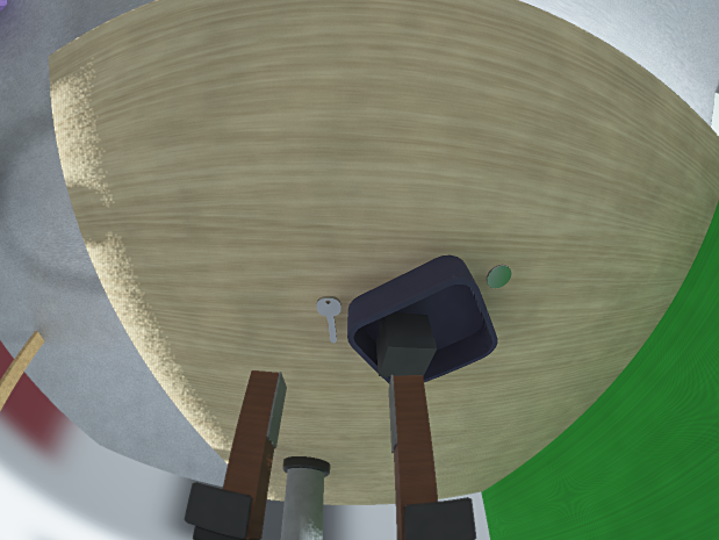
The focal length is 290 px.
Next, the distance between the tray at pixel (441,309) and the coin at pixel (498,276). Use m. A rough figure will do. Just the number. 0.06
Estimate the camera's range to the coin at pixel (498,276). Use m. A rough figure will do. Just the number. 0.22
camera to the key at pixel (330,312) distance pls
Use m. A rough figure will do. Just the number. 0.24
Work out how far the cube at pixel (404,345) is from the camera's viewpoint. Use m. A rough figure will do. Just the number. 0.21
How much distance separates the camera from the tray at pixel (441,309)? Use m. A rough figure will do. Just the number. 0.24
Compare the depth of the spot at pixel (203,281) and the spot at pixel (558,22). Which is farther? spot at pixel (203,281)
